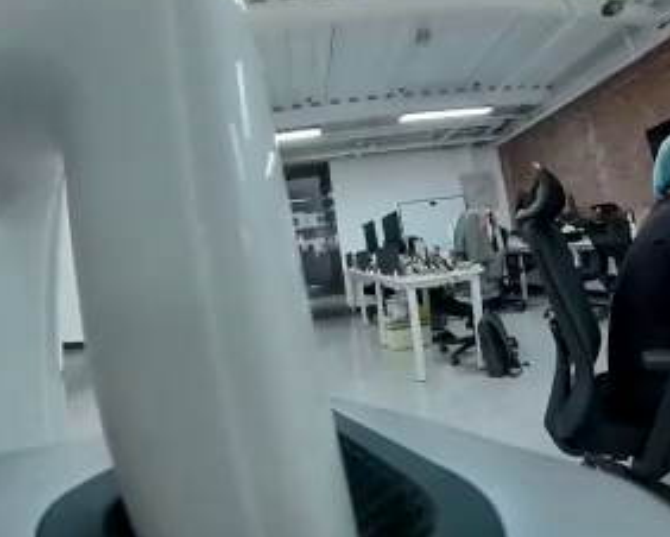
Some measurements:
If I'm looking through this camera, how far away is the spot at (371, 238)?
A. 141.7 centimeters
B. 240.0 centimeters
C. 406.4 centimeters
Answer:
C
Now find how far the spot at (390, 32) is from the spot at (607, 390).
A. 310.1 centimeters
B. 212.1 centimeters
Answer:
A
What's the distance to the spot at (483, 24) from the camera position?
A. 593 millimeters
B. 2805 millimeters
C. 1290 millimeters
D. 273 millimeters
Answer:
B
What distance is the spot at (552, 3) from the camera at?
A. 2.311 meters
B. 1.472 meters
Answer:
A
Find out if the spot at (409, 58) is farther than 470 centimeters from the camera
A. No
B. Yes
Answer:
A
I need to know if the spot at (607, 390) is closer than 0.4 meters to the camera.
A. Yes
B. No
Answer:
B
